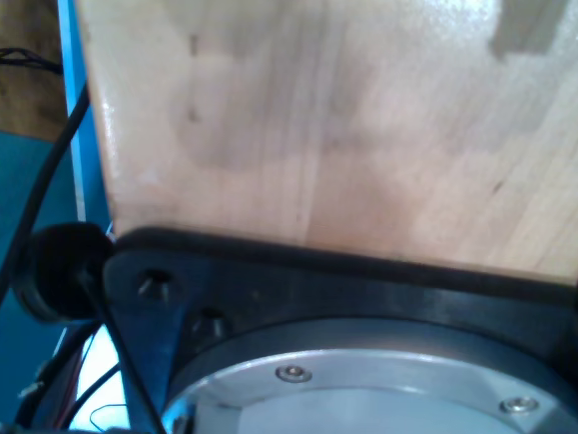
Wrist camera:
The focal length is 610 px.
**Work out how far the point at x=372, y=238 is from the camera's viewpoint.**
About 13.2cm.

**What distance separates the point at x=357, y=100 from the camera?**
The camera is 10.7cm from the point at x=357, y=100.

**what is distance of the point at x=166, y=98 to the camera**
Close to 11.1cm.

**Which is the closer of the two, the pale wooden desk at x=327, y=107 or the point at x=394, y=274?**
Should be the pale wooden desk at x=327, y=107.

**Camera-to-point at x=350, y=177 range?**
Depth: 12.0cm.

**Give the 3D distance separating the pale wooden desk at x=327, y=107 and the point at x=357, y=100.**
Best guess: 0.6cm.

